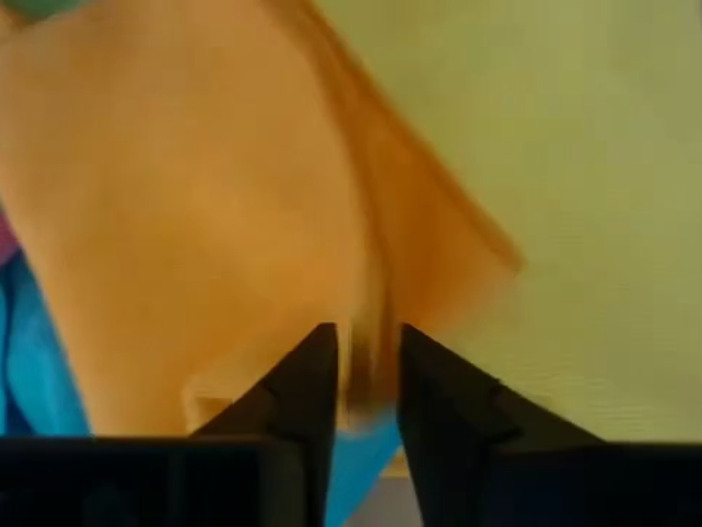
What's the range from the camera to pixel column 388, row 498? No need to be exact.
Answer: About 0.20 m
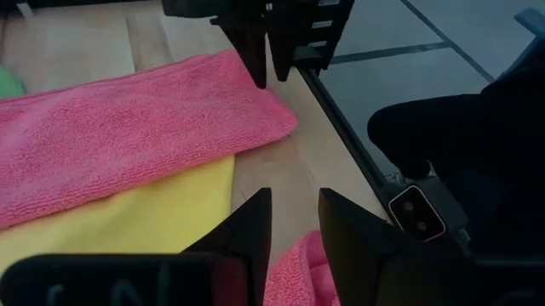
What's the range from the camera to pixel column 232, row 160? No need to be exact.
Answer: About 0.27 m
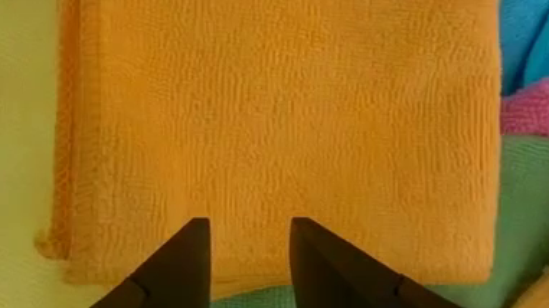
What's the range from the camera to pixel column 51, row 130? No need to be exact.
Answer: About 0.15 m
